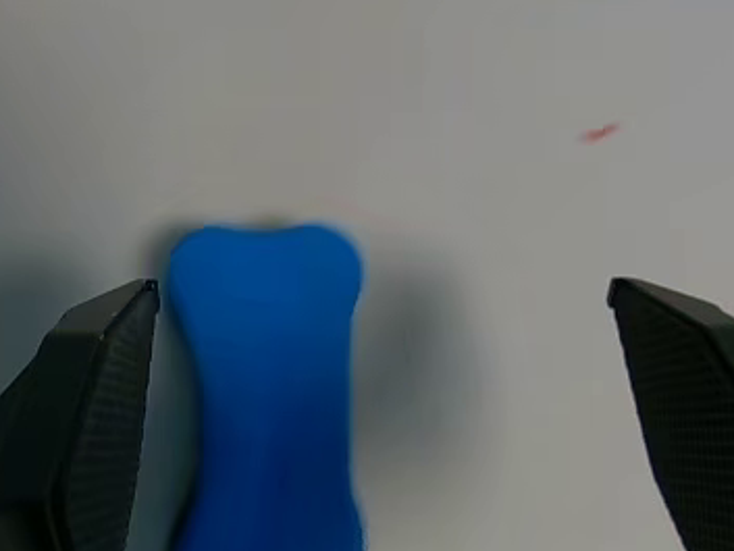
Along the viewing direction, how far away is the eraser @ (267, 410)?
16.8 centimeters
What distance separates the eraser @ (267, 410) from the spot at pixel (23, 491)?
9.3 centimeters
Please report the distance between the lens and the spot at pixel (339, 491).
17.0 centimeters
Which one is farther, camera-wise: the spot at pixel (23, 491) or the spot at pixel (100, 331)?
the spot at pixel (100, 331)
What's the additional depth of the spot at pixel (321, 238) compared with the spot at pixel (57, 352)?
8.1 centimeters
